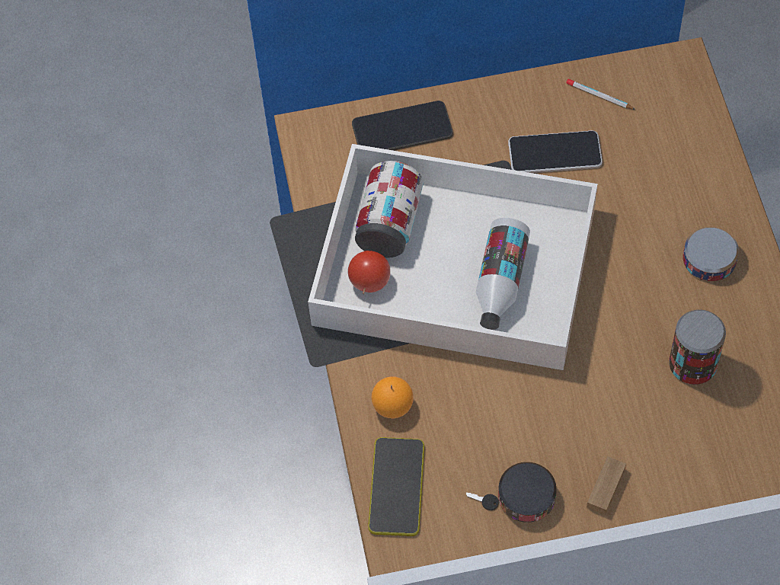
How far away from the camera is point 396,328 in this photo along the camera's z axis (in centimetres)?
278.4

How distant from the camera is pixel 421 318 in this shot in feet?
9.023

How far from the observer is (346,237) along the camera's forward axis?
291.3 cm

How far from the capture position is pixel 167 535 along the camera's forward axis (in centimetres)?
342.6

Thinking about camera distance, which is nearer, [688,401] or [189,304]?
[688,401]

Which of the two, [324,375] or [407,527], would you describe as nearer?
[407,527]

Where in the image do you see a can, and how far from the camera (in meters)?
(527, 491), 2.645 meters

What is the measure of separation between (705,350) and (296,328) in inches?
46.19

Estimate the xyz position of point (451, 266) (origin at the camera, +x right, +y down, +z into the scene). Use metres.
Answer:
(0.098, -0.042, 2.879)

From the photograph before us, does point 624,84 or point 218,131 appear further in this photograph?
point 218,131

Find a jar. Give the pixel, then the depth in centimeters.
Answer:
[388,208], 283.4 centimeters

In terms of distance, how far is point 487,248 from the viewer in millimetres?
2837

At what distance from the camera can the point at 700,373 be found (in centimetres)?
272.7

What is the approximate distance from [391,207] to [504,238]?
0.184m

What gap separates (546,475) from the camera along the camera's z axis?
8.717 ft

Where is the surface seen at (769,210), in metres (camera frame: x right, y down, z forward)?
(0.788, -0.170, 3.746)

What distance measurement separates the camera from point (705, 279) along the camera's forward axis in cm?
284.7

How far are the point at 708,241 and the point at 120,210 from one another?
4.699 feet

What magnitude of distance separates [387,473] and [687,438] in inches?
17.92
